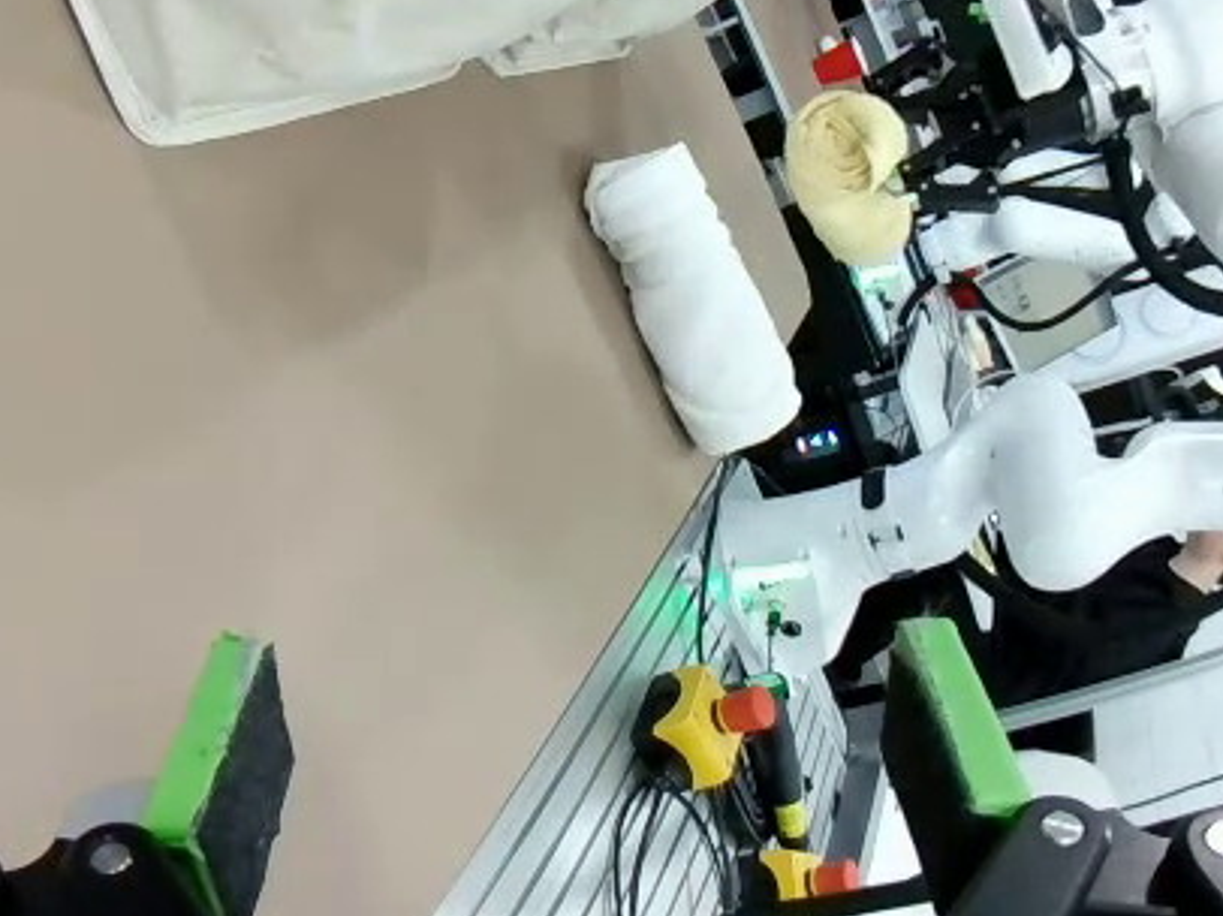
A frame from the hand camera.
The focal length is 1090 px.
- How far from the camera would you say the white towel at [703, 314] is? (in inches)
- It's 28.1 in away.
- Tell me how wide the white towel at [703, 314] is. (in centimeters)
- That'd be about 7.9 cm.
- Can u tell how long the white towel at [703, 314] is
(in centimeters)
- I'd guess 20.7 cm.
